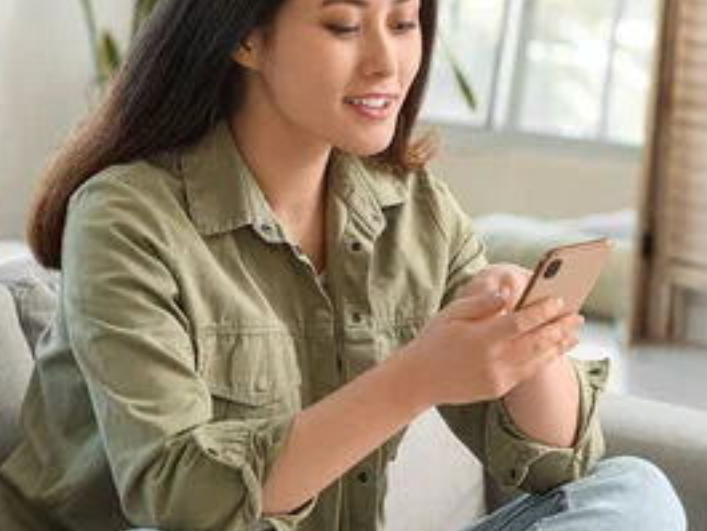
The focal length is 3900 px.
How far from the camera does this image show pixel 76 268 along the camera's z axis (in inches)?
130

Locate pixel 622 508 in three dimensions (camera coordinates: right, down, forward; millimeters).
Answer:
(235, 212, 3409)

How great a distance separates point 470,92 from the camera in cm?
836

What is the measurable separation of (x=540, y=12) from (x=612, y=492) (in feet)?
16.8

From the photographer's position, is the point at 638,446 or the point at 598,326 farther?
the point at 598,326

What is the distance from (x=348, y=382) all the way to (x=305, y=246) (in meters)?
0.21

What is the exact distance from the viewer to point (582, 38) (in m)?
8.41

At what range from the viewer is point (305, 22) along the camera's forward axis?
132 inches

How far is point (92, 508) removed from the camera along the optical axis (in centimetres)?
335

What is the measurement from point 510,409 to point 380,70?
34cm

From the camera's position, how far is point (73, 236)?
3319 mm

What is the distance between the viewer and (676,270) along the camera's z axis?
7.90 metres

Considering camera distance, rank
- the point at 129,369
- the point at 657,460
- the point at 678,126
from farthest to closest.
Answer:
1. the point at 678,126
2. the point at 657,460
3. the point at 129,369

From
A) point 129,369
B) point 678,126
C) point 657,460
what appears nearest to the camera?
point 129,369

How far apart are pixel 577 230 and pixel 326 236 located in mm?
4652

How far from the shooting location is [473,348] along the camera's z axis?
10.5 ft

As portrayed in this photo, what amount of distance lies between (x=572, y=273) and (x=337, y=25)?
31cm

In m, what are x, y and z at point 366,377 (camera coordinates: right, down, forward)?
(0.01, 0.09, 3.20)

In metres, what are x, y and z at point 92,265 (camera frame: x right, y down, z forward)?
(-0.22, 0.00, 3.28)

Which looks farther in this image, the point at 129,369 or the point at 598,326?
the point at 598,326

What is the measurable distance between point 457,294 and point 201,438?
0.49 metres

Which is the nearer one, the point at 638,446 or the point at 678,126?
the point at 638,446

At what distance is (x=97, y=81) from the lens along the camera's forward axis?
857 cm
